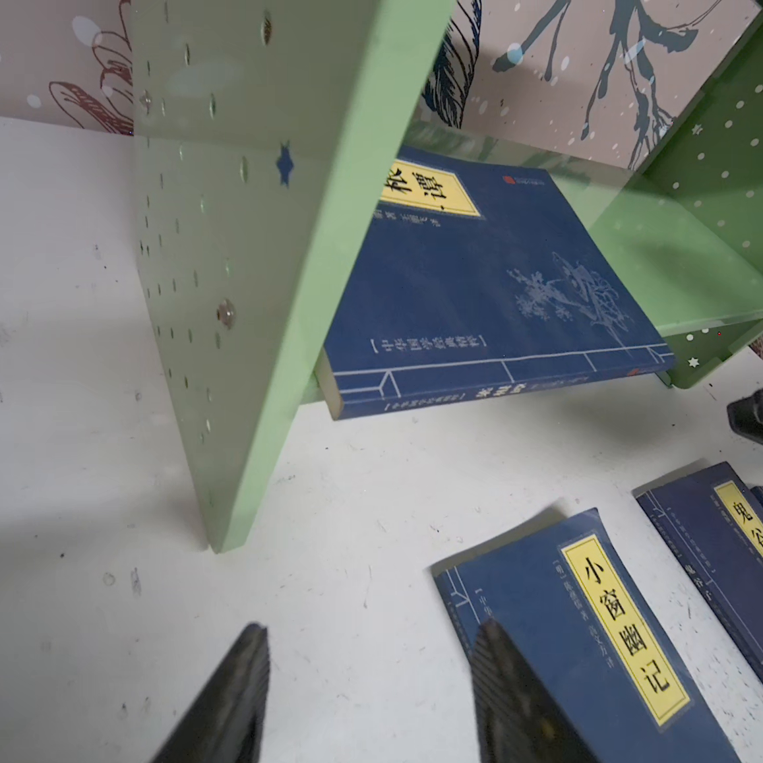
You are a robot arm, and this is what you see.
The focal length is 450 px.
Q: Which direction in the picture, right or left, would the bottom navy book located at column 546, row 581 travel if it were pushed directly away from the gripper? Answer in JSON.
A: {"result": "right"}
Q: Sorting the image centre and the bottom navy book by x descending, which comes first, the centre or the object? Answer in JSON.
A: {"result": "the object"}
